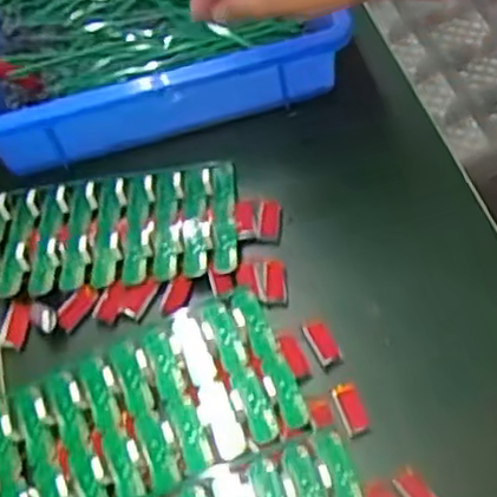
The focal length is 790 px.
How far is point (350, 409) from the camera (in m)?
0.486
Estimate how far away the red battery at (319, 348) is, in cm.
51.1
